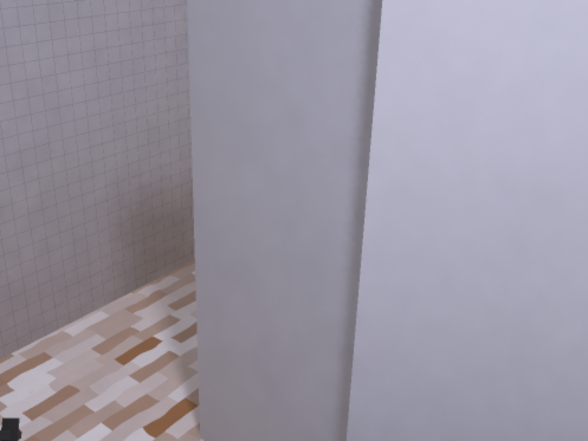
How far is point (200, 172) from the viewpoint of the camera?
649mm

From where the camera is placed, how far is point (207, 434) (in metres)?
0.779

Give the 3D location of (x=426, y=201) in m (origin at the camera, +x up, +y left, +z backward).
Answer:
(0.011, -0.080, -0.419)

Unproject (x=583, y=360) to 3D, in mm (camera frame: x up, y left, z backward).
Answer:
(-80, -165, -406)

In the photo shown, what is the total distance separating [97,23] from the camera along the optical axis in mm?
1307

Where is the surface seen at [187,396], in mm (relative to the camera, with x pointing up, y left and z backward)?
(-226, 137, -864)

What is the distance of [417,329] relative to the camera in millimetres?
454

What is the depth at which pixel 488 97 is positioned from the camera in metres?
0.380

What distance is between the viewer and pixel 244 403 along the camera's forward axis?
67.8 cm

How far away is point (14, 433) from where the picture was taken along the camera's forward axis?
62.2 centimetres

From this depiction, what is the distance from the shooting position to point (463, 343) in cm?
44.1

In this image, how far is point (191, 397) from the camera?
33.96 inches
